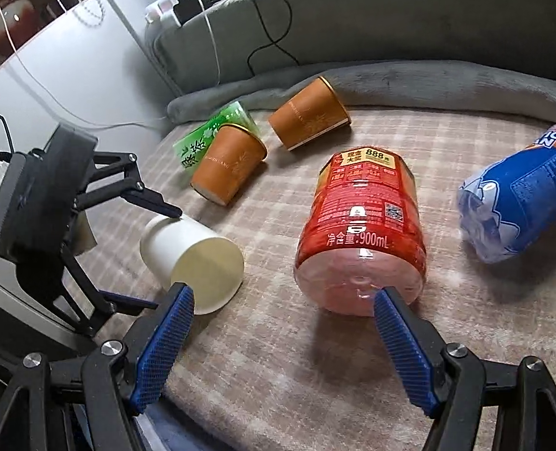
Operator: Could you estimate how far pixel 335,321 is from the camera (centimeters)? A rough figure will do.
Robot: Approximately 22 centimeters.
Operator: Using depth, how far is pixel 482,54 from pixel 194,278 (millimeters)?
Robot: Approximately 403 millimeters.
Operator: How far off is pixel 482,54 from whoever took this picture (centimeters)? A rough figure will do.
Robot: Approximately 25 centimeters.
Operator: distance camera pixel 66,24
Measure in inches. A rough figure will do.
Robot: Approximately 16 inches.
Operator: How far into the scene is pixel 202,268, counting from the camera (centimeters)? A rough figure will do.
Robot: Approximately 24 centimeters.
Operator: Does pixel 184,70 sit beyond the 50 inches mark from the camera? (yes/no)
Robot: No.
